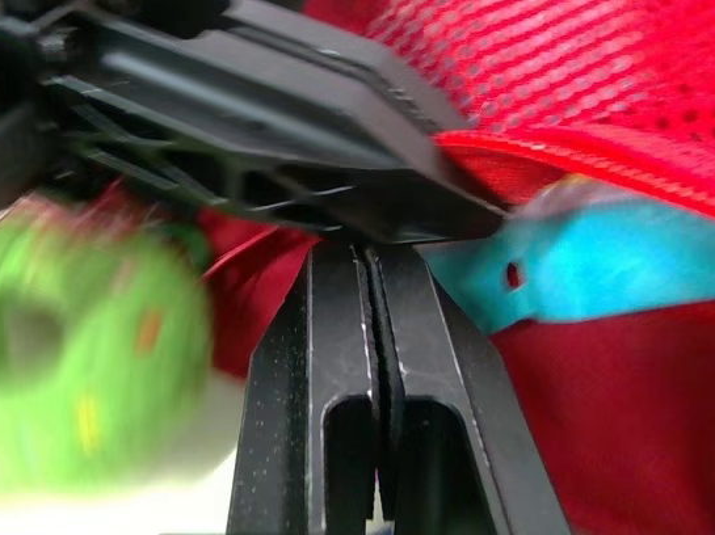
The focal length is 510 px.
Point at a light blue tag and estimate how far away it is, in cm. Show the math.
Position in the image: (613, 274)
Edge pixels: (561, 186), (583, 320)
Span in the image = √((583 - 561)² + (320 - 186)²) = 136 px
Actual span ≈ 2.1 cm
Depth = focal length × actual span / span in the image = 510 × 2.1 / 136 = 7.9 cm
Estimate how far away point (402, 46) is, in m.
0.105
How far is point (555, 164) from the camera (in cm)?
7.0
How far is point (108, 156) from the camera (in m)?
0.083
